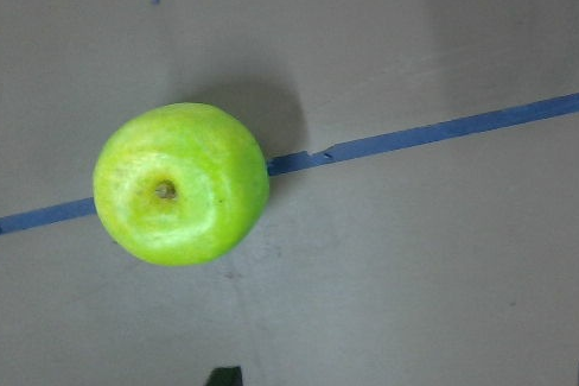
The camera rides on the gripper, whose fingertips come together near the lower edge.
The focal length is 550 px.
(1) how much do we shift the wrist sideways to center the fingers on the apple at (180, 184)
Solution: left 9.7 centimetres
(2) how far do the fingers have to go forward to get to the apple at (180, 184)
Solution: 9.7 centimetres
